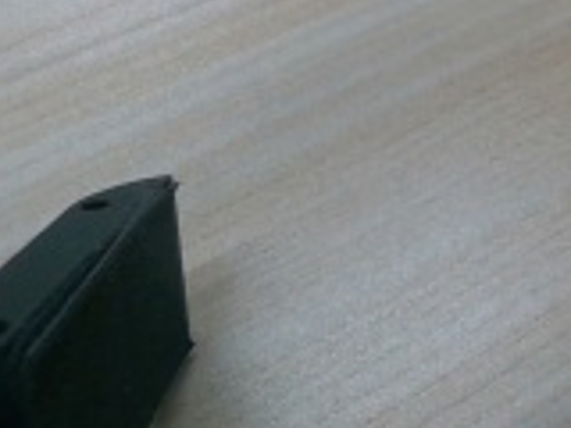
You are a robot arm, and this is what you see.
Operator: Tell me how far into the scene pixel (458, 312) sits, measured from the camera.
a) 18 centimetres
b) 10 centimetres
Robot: b
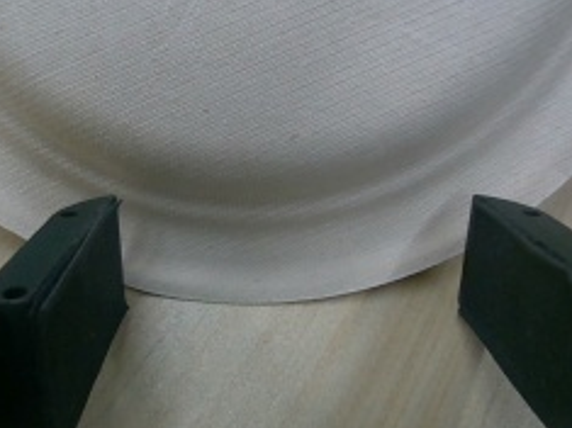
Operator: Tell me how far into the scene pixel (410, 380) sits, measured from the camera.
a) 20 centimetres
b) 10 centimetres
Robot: b
